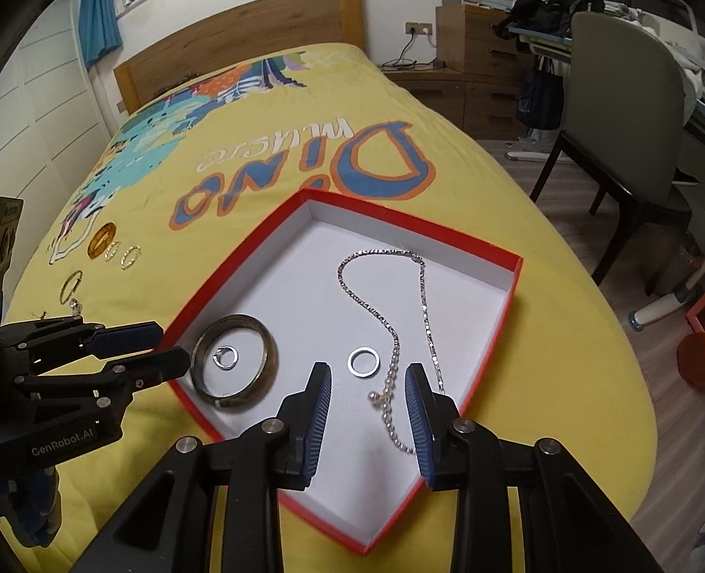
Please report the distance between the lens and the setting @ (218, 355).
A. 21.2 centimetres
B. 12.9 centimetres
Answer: A.
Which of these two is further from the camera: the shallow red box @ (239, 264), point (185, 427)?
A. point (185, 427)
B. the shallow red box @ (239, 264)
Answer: B.
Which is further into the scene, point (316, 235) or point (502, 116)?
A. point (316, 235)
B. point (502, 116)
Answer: B.
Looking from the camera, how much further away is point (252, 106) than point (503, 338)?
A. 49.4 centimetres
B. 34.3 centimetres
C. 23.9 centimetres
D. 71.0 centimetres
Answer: A.
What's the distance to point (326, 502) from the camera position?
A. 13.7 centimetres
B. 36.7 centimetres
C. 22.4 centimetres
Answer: A.
